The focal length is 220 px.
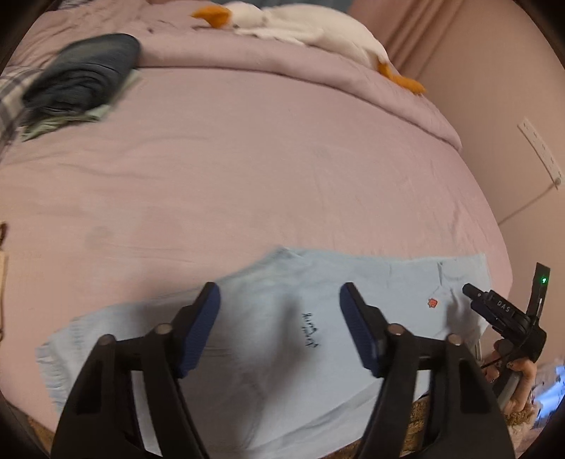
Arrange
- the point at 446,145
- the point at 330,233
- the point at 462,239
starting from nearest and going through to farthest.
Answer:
the point at 330,233 < the point at 462,239 < the point at 446,145

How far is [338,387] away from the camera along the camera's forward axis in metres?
0.159

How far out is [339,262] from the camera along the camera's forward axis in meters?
0.224

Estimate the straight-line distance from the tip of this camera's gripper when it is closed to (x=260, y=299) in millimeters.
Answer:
56

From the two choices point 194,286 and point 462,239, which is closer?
point 194,286

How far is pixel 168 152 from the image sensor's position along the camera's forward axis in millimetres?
230

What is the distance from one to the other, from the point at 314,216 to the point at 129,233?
0.202m

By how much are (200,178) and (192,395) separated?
215 mm

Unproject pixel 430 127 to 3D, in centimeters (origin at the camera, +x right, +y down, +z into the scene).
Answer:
(55.3, -38.7, 60.6)

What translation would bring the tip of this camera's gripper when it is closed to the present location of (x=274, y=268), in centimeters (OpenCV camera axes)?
(-0.8, 0.0, 6.7)

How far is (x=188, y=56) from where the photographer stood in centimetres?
32.8

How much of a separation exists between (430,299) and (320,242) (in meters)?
0.188

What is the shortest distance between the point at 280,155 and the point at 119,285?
0.248 meters

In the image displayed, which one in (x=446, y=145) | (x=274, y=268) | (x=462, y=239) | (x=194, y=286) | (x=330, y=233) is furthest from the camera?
(x=446, y=145)

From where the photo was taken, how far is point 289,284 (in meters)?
0.193

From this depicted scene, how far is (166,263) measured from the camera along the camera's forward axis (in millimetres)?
173

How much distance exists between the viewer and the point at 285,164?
0.279 meters

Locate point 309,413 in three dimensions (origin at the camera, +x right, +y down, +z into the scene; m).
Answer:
(0.024, 0.162, 0.140)

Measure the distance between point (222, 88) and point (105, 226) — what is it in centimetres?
32.4

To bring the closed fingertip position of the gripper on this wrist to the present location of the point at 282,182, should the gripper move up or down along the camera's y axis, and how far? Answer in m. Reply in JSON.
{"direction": "up", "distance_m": 0.093}

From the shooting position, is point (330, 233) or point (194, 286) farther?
point (330, 233)

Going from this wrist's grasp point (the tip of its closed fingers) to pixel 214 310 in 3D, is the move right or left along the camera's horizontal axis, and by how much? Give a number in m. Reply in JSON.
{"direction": "left", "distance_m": 0.034}

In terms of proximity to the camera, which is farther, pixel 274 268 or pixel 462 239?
pixel 462 239

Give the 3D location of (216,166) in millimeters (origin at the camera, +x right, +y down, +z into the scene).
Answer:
(-78, -76, 242)

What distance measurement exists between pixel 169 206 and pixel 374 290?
0.784ft

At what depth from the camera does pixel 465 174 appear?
1.916ft

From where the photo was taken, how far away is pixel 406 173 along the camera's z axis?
1.262 ft
